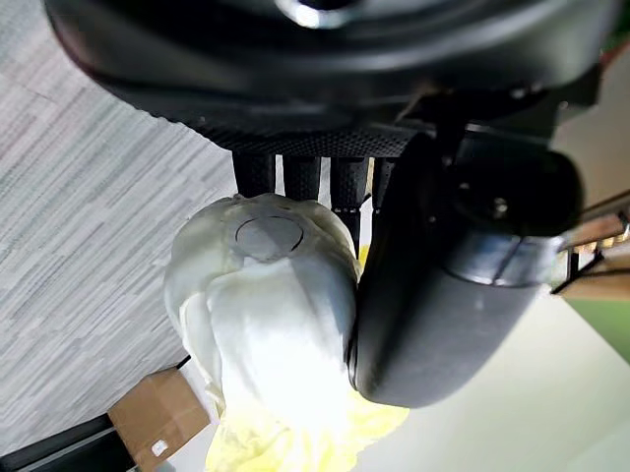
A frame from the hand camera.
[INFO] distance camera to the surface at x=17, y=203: 31 inches.
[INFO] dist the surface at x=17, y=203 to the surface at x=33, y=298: 18 inches.
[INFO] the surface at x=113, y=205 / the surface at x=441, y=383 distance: 48 inches.
